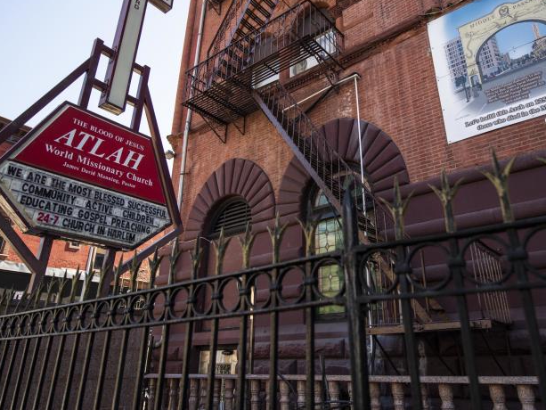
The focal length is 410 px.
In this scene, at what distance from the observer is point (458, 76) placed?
779 centimetres

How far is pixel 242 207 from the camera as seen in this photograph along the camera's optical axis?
11.8 metres

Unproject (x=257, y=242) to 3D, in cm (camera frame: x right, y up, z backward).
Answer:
(-35, -93, -1051)

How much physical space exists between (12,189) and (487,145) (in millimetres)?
7580

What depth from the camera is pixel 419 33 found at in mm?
8708

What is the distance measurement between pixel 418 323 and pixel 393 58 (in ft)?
19.3

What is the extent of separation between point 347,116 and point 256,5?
453cm

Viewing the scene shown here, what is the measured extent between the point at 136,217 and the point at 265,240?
366 centimetres

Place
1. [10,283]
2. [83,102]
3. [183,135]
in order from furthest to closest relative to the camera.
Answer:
[10,283] > [183,135] > [83,102]

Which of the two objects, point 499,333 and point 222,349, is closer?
point 499,333

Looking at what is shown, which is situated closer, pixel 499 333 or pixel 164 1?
pixel 499 333

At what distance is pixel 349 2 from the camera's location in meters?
10.6

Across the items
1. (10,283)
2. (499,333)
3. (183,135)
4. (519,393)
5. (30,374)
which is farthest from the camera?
(10,283)

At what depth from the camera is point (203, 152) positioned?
1314cm

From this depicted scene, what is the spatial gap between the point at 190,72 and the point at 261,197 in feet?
16.1

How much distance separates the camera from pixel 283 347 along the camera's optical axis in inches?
343

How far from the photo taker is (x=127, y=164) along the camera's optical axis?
24.5 ft

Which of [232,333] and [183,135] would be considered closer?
[232,333]

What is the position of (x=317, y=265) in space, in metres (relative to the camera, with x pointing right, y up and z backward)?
(0.24, -0.31, -2.17)

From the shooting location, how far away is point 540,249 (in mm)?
6103

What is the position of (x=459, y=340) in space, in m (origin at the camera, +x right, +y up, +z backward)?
(3.01, -2.16, -6.51)

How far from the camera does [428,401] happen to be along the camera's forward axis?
15.6ft

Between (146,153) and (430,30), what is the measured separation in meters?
6.50
